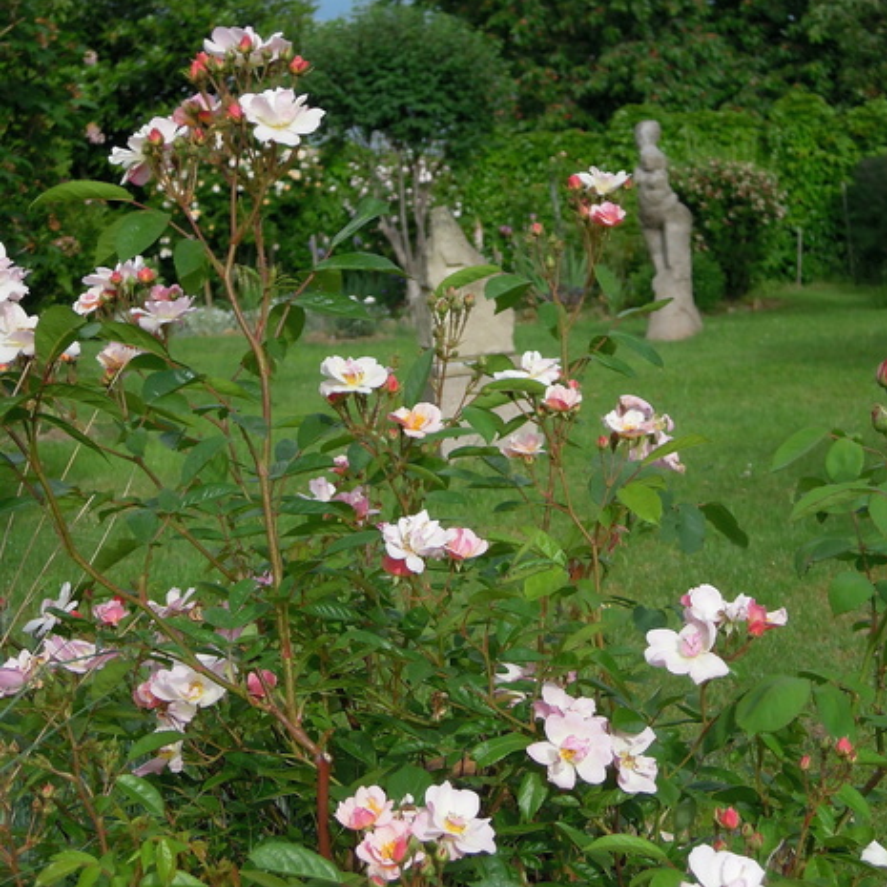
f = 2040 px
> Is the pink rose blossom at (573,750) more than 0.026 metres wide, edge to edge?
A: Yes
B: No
A: Yes
